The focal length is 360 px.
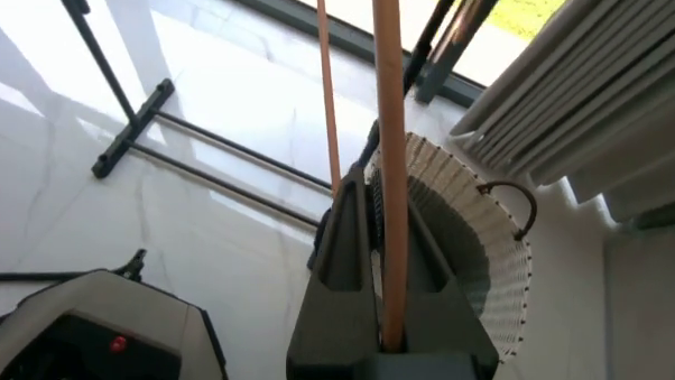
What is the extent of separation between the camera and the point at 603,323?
4.574 ft

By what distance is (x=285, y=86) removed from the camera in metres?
1.248

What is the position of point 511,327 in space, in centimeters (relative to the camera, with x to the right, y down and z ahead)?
(41.7, 33.0, 85.6)

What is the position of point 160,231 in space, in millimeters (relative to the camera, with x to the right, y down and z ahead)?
(-508, 120, 1038)

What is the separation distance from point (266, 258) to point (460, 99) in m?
0.938

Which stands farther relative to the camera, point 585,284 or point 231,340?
point 585,284

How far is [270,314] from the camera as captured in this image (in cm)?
103.5

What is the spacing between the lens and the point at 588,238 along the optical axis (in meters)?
1.480

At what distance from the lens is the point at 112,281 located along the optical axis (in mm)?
798

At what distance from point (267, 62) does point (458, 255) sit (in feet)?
2.961

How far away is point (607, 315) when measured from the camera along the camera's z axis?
1.392 meters

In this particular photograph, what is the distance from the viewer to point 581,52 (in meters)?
0.944

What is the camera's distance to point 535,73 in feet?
3.385

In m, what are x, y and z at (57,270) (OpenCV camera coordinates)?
(-0.741, 0.214, 0.947)

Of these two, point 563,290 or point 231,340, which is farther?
point 563,290

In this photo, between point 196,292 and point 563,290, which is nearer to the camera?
point 196,292

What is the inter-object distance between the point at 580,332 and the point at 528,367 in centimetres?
27.1

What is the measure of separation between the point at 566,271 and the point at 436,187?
82.2 cm

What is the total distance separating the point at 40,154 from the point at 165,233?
42.8 centimetres

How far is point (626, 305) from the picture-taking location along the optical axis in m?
1.340

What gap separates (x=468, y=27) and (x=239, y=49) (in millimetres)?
752
